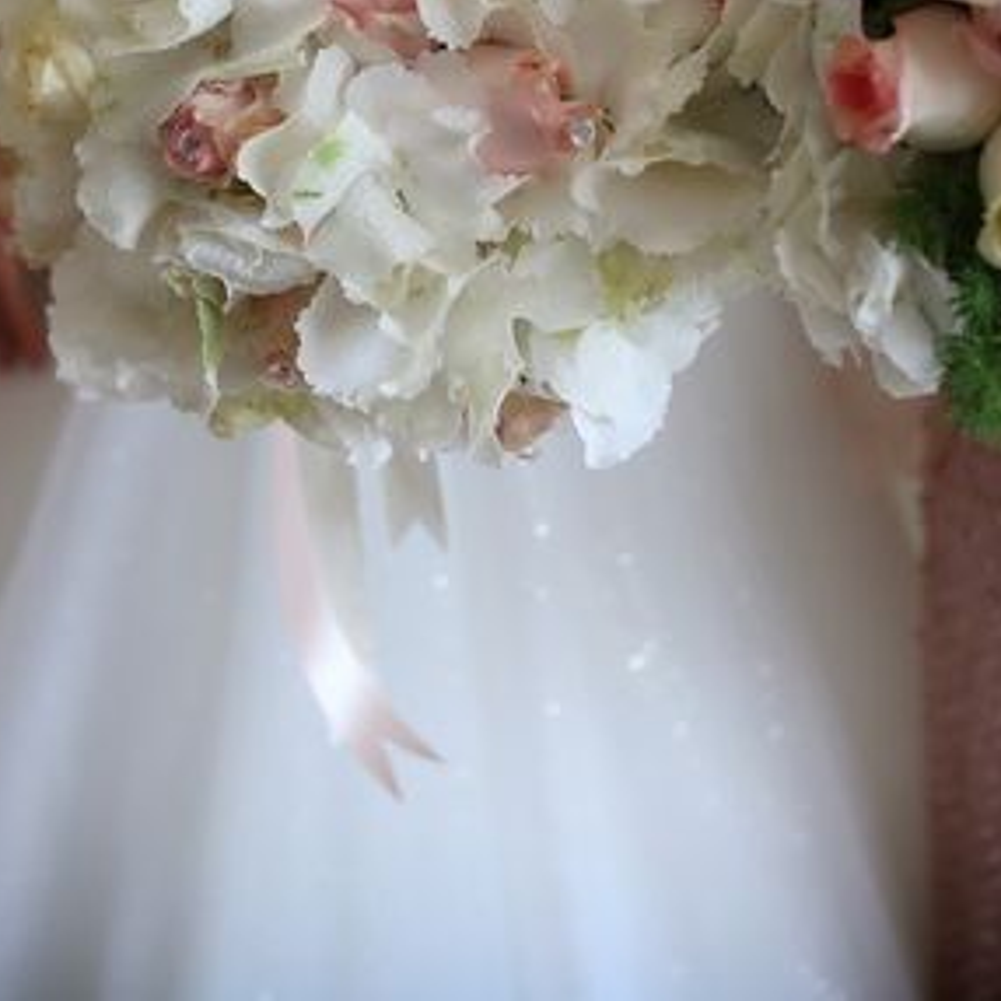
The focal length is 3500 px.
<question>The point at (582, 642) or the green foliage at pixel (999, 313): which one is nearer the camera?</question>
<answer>the green foliage at pixel (999, 313)</answer>
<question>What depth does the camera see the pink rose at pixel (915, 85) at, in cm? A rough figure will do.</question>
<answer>about 99 centimeters</answer>
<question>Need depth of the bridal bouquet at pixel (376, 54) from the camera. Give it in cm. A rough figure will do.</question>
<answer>about 106 centimeters</answer>
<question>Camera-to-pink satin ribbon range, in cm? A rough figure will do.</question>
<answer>about 128 centimeters</answer>
